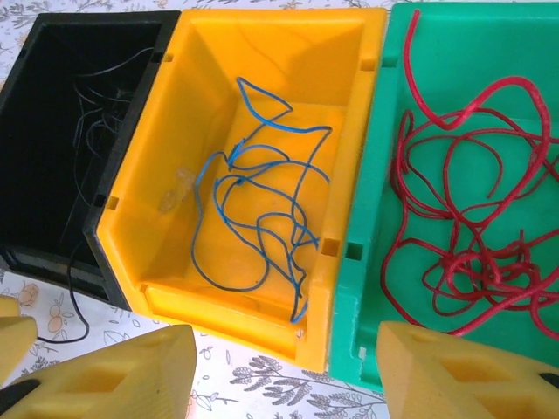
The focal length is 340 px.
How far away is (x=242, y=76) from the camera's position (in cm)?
24.1

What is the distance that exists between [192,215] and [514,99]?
0.702 ft

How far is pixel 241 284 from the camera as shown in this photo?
225mm

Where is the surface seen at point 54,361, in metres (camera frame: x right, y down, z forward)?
(-0.167, 0.112, 0.248)

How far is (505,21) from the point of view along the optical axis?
0.490ft

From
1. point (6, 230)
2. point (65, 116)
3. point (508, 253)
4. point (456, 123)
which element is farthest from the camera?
point (65, 116)

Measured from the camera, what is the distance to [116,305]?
212 millimetres

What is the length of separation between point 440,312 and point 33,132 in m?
0.30

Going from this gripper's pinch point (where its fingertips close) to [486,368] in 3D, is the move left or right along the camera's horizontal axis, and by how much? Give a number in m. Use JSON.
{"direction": "right", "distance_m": 0.041}

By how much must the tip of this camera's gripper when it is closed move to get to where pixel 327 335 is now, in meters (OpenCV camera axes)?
(0.019, 0.022, 0.063)

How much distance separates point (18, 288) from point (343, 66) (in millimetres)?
301

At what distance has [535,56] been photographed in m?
0.16

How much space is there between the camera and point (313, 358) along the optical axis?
0.17 metres

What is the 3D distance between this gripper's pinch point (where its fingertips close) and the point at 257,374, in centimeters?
13.4

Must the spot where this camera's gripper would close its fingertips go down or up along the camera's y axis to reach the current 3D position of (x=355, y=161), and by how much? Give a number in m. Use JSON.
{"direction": "up", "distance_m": 0.057}

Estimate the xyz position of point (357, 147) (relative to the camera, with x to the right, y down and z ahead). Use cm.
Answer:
(3.5, -2.8, 15.8)

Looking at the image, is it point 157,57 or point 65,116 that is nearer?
point 157,57

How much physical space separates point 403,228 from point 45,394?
0.19m

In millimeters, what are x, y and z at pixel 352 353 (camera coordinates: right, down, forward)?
(32, 66, 155)

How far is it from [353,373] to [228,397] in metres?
0.09

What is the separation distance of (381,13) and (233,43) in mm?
89

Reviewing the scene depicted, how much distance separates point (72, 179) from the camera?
0.927 feet

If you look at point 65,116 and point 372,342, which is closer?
point 372,342

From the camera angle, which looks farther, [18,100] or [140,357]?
[18,100]

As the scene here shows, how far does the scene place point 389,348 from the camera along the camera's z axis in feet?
0.28

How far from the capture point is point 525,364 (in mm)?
66

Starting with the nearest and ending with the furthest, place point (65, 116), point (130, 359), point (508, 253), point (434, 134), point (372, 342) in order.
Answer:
1. point (130, 359)
2. point (372, 342)
3. point (508, 253)
4. point (434, 134)
5. point (65, 116)
